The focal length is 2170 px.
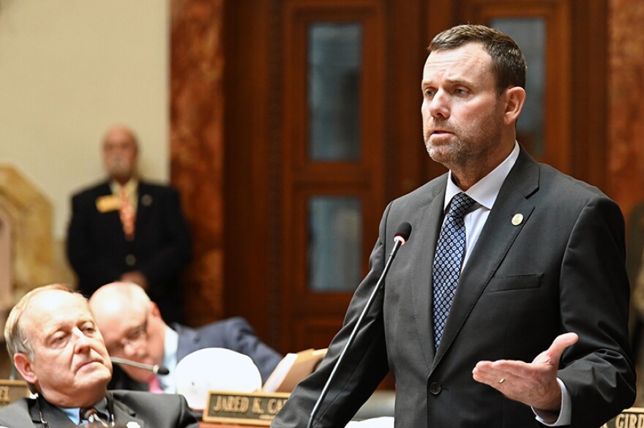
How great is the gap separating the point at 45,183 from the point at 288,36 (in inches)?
78.0

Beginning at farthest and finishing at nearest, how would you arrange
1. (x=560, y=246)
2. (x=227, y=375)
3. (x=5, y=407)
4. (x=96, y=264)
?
(x=96, y=264) → (x=227, y=375) → (x=5, y=407) → (x=560, y=246)

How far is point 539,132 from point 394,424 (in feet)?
32.5

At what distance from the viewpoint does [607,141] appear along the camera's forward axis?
47.2 feet

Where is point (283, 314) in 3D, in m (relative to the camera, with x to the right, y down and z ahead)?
(-0.27, 0.71, 15.37)

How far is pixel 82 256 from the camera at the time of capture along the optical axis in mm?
14328

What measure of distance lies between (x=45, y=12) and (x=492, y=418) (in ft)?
35.4

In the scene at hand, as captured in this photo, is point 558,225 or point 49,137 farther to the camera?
point 49,137

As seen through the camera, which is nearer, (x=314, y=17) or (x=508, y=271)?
(x=508, y=271)

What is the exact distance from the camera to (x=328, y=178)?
1534 centimetres

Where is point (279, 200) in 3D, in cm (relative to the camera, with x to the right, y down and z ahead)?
(-30, -9, 1539)

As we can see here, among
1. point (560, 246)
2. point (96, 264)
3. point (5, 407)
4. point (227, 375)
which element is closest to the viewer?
point (560, 246)

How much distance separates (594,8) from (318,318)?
9.57 feet

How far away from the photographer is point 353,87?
1526 cm

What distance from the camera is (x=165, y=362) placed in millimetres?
9336

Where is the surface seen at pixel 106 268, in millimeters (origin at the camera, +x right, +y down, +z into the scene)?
(-1400, 352, 14125)

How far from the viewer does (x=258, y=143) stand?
1534cm

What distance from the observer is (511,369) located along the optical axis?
13.9ft

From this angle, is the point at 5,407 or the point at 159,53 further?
the point at 159,53

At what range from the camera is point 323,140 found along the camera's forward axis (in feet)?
50.5

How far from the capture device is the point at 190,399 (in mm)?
7746

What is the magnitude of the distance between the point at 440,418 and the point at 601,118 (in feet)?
32.8

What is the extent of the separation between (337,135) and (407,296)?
10223mm
